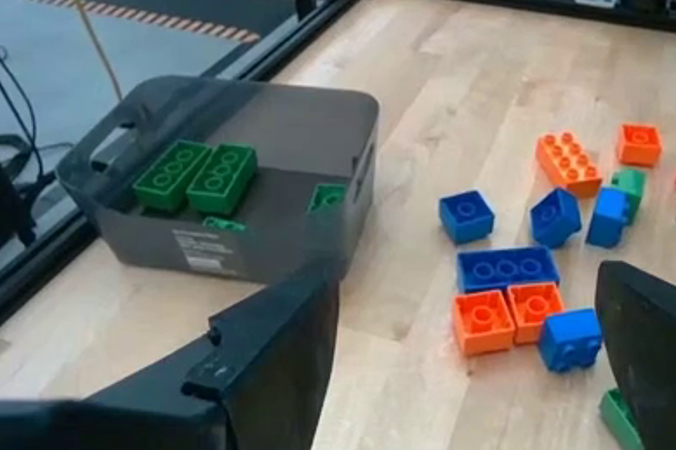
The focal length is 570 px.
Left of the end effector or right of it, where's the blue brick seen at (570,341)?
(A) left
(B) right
(B)
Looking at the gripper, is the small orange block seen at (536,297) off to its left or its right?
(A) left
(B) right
(B)
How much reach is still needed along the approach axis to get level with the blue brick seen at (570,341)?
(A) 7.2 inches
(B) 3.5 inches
(A)
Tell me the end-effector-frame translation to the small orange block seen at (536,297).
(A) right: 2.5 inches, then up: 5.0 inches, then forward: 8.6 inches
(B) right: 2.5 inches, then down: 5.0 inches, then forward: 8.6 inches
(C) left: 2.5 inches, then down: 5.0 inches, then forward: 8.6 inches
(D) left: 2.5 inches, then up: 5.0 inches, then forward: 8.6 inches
(B)
